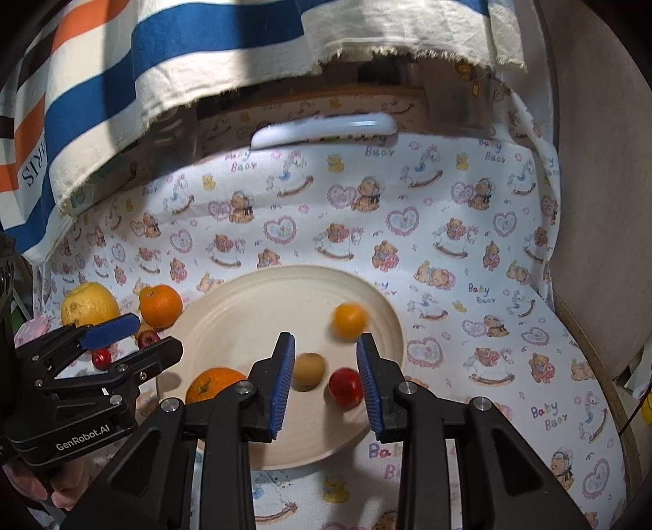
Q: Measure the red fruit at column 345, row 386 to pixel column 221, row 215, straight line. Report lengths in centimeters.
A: 21.6 centimeters.
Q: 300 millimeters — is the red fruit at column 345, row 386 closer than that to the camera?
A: Yes.
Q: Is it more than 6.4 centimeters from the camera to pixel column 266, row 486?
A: Yes.
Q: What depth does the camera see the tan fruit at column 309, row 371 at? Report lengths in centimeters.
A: 15.6 centimeters.
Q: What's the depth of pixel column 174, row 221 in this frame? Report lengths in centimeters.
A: 25.7 centimeters.
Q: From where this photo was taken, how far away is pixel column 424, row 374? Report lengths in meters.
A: 0.165 meters.
